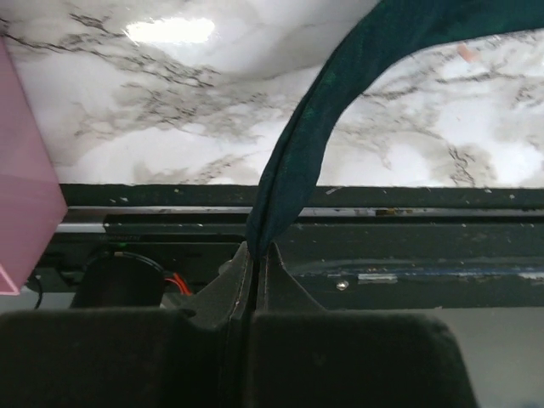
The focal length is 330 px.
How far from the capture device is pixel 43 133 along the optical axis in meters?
0.199

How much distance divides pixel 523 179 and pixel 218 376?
0.850 feet

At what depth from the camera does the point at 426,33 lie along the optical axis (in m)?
0.159

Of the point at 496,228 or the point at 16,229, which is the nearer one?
the point at 16,229

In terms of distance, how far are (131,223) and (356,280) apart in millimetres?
201

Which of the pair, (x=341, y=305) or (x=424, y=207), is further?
(x=341, y=305)

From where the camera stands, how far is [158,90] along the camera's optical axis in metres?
0.182

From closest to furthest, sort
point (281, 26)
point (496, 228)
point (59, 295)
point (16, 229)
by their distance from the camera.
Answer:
point (281, 26), point (16, 229), point (496, 228), point (59, 295)

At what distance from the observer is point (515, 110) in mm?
195

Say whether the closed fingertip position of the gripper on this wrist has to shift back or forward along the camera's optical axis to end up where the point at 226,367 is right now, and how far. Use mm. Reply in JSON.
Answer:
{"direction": "back", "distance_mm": 93}

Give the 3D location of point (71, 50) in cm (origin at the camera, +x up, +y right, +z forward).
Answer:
(8.0, -10.3, 16.7)

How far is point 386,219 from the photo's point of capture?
259 millimetres

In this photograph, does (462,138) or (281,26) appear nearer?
(281,26)

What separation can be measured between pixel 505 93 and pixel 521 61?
17 mm

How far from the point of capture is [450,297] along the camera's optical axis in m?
0.330

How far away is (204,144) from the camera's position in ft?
0.681

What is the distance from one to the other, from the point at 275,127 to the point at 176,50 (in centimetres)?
6.8

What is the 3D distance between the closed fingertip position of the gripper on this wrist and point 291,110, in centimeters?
8.8

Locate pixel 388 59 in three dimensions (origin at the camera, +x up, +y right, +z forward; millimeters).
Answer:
(75, 57, 166)

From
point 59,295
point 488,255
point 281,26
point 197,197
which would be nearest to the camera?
point 281,26

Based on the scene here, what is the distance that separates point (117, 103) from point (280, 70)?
93 millimetres

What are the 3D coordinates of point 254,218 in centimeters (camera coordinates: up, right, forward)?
(-0.4, -0.8, 13.9)

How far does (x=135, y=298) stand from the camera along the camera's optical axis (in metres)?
0.239

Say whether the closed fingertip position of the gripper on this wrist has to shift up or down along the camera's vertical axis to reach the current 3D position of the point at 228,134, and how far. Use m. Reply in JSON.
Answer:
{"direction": "up", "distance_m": 0.063}

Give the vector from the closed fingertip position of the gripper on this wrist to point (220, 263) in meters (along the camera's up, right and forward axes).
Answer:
(-0.029, -0.039, 0.133)

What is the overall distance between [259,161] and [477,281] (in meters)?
0.246

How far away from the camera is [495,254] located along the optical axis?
291mm
